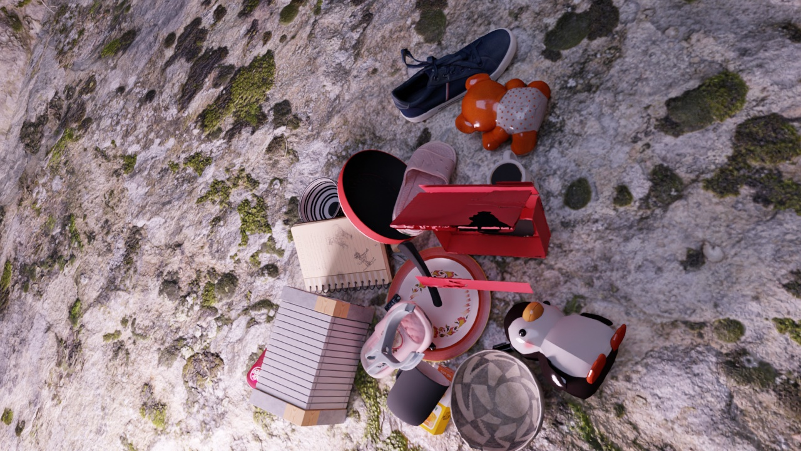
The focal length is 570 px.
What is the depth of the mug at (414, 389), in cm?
106.4
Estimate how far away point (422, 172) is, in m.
1.123
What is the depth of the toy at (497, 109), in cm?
115.7
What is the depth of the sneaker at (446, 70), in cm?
122.3
